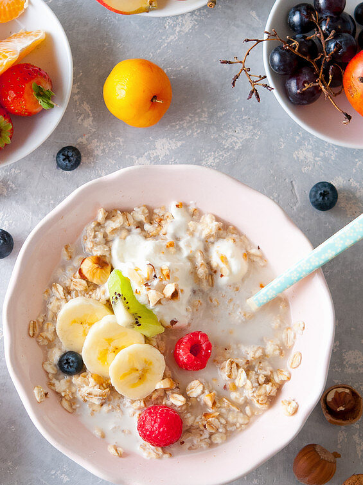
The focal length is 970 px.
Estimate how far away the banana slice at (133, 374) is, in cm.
50.8
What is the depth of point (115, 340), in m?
0.510
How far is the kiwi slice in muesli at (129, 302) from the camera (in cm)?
50.4
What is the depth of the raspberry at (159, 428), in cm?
50.2
